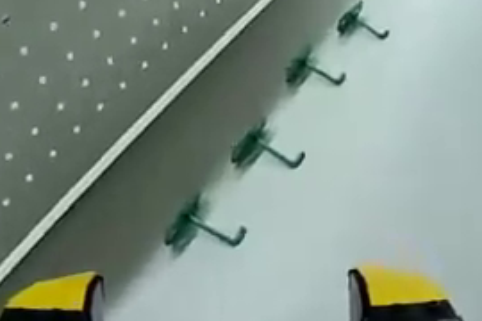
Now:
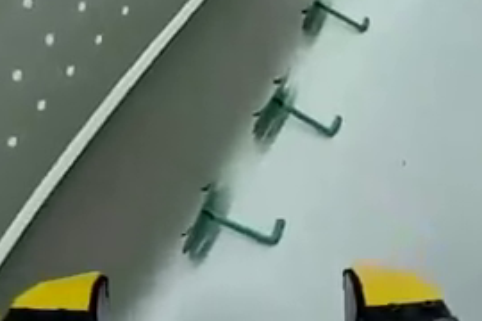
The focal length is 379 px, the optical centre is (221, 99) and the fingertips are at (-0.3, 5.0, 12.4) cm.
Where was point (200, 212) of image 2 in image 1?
[182, 216]
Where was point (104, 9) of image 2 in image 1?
[128, 62]
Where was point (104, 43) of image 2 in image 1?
[126, 90]
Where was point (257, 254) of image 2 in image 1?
[224, 252]
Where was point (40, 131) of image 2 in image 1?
[73, 150]
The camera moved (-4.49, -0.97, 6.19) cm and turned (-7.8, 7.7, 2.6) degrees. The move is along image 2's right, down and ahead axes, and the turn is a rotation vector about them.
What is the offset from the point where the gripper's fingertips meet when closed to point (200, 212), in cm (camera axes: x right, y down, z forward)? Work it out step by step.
Same point in image 1: (182, 216)
Lens distortion: small
Corrected for the turn = (182, 216) rotated by (7.8, -7.7, -2.6) degrees = (136, 166)
Disparity in x = 136 - 200 = -64 px
Pixels from centre = 136 - 221 = -85 px
Depth = (focal length · move right - pixels from centre · move ahead) / disparity = (379 · (-4.49) - (-85) · 6.19) / (-64) = (-1701.71 - (-526.15)) / (-64) = -1175.56 / (-64) = 18.4 cm
Right of the camera = (x - centre x) · depth / focal length = (200 - 221) · 18.4 / 379 = -1.0 cm
Down from the camera = (y - centre y) · depth / focal length = (212 - 99) · 18.4 / 379 = 5.5 cm
Offset = (right, down, depth) - fingertips = (-1.0, 5.5, 18.4) - (-0.3, 5.0, 12.4) = (-0.7, 0.5, 6.0) cm
Would the fingertips close on that exact spot? no
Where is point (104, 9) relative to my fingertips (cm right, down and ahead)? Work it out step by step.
Same point in image 1: (128, 62)
Lens distortion: too large to triangulate
Depth ≈ 20.9 cm
Right of the camera ≈ -6.8 cm
Down from the camera ≈ -5.2 cm
Offset = (right, down, depth) - fingertips = (-6.8, -5.2, 20.9) - (-0.3, 5.0, 12.4) = (-6.5, -10.2, 8.5) cm
Would the fingertips close on that exact spot? no
